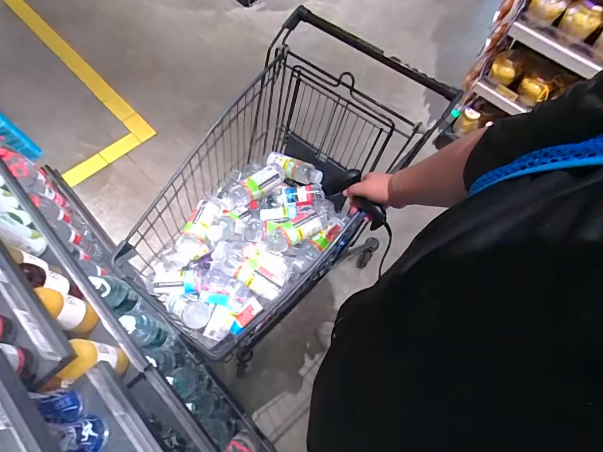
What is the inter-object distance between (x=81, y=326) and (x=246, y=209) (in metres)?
0.53

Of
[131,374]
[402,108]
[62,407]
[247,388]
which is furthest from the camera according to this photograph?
[402,108]

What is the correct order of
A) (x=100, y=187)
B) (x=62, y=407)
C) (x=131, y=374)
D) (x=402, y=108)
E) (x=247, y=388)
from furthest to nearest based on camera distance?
(x=402, y=108)
(x=100, y=187)
(x=247, y=388)
(x=131, y=374)
(x=62, y=407)

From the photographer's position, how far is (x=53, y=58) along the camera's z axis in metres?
2.09

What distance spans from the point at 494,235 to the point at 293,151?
0.88 metres

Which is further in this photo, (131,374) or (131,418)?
(131,374)

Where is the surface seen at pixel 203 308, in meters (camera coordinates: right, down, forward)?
(-0.237, 0.198, 0.814)

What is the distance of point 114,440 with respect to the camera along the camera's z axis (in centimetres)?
60.0

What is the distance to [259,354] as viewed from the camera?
1427 millimetres

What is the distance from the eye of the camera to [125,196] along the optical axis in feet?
5.76

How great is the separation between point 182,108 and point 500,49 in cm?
161.5

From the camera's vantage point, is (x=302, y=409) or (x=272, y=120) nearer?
(x=272, y=120)

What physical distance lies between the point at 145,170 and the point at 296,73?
1252 mm

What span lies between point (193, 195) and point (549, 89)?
1.43m

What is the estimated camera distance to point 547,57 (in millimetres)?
1259

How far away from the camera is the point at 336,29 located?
89.8cm

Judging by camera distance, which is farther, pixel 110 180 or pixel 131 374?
pixel 110 180

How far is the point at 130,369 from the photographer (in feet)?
2.79

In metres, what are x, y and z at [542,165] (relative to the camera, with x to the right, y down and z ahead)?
(0.186, -0.047, 0.261)

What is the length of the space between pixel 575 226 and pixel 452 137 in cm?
171.2

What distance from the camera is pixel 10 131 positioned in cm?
141.7

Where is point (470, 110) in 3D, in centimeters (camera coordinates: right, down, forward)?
(80.6, -54.9, 161.1)

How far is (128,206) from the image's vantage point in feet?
5.70
